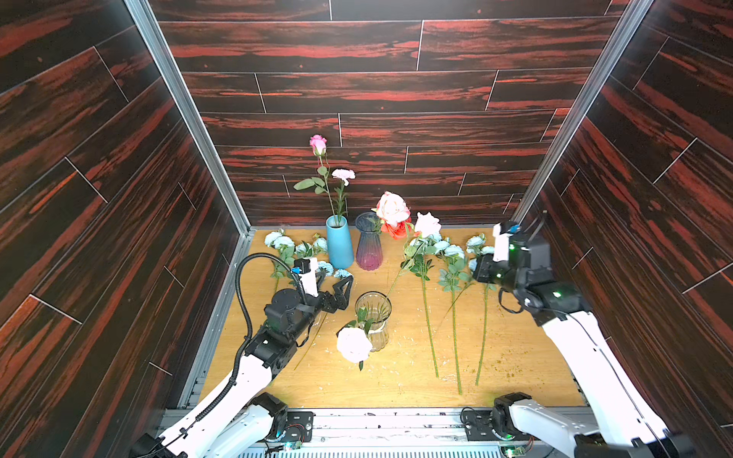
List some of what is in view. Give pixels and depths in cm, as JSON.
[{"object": "pink carnation flower", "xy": [346, 174], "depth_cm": 90.4}, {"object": "small blue flower sprig", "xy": [288, 251], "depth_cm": 109.3}, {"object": "pink rose leafy stem", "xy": [390, 207], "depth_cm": 67.2}, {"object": "pink rose bud stem", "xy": [318, 142], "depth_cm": 86.1}]
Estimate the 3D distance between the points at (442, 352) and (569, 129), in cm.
81.8
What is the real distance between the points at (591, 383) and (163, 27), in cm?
118.1
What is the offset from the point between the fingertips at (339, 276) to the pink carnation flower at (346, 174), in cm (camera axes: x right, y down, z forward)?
0.5, -31.6, 15.8
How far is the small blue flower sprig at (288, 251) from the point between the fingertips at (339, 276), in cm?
42.3
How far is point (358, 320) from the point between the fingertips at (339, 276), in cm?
17.2
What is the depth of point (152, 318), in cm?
73.0
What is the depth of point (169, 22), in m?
0.703
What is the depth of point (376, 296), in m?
0.781
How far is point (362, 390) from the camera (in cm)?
81.3
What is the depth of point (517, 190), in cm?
110.4
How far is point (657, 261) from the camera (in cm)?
64.1
